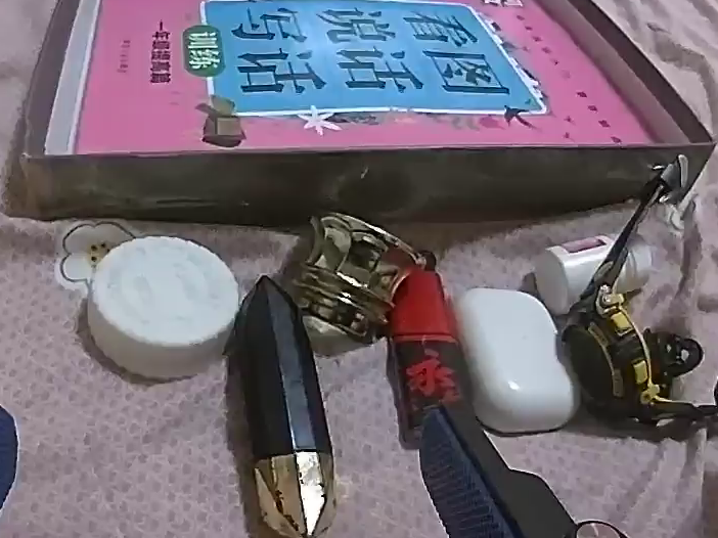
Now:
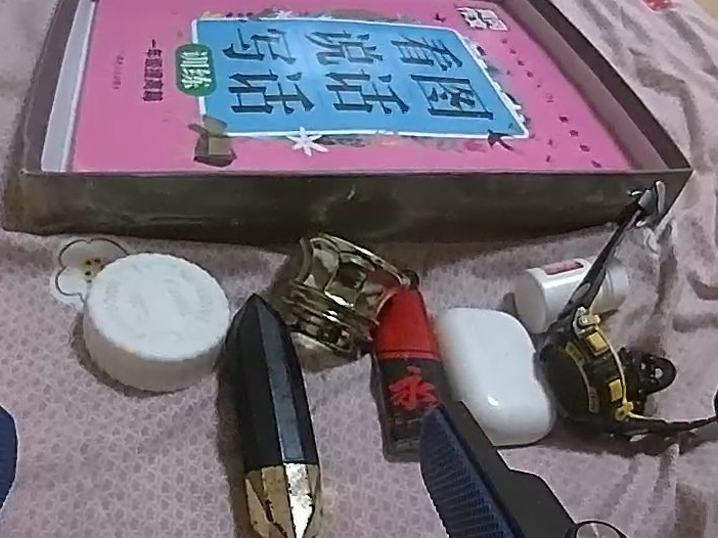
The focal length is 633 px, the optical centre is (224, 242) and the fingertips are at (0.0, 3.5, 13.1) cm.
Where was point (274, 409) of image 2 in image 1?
[285, 396]
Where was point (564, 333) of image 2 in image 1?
[586, 314]
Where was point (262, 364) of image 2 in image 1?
[272, 350]
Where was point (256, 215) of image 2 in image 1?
[266, 196]
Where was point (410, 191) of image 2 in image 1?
[425, 170]
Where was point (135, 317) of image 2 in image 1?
[141, 302]
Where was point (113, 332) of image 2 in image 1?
[118, 319]
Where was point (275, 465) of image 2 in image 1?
[286, 454]
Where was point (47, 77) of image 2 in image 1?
[51, 61]
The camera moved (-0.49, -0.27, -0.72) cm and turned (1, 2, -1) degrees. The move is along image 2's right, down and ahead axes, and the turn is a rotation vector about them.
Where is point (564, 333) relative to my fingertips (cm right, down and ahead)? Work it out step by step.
Same point in image 1: (586, 314)
Lens distortion: too large to triangulate
Depth ~ 20.5 cm
Right of the camera ~ 12.4 cm
Down from the camera ~ 3.3 cm
Offset = (right, down, depth) - fingertips = (12.4, 3.3, 20.5) - (0.0, 3.5, 13.1) = (12.4, -0.2, 7.4) cm
Would the fingertips close on that exact spot? no
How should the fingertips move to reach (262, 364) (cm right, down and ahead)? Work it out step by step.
Same point in image 1: (272, 350)
Lens distortion: small
With the camera's turn undone = (272, 350) rotated by (-1, -2, 1) degrees = (248, 362)
Parallax in x = 248 - 262 = -14 px
Pixels from centre = 248 - 224 = 24 px
Depth = (focal length * move right - pixels from centre * move ahead) / parallax = (633 * (-0.49) - 24 * (-0.72)) / (-14) = (-310.17 - (-17.28)) / (-14) = -292.89 / (-14) = 20.9 cm
Right of the camera = (x - centre x) * depth / focal length = (262 - 224) * 20.9 / 633 = 1.3 cm
Down from the camera = (y - centre y) * depth / focal length = (364 - 242) * 20.9 / 633 = 4.0 cm
Offset = (right, down, depth) - fingertips = (1.3, 4.0, 20.9) - (0.0, 3.5, 13.1) = (1.3, 0.5, 7.8) cm
Would the fingertips close on that exact spot? no
